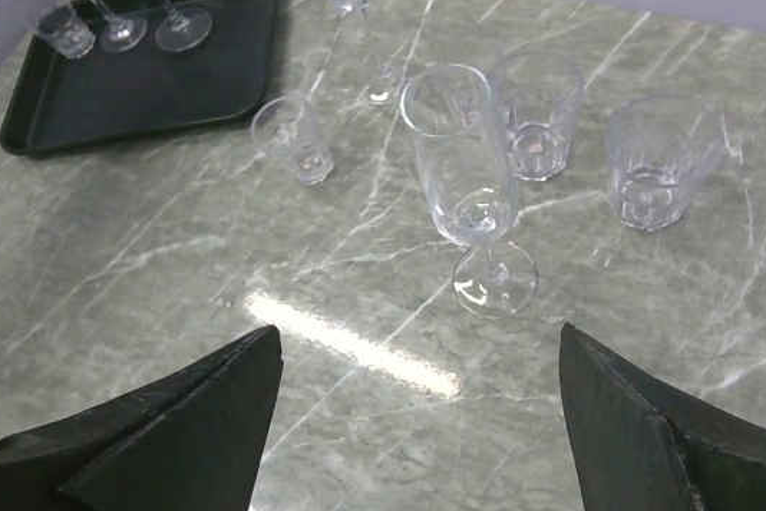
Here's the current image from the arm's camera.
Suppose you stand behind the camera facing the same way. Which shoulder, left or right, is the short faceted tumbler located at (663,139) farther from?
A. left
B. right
A
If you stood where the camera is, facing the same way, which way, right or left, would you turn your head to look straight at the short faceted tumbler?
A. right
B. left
A
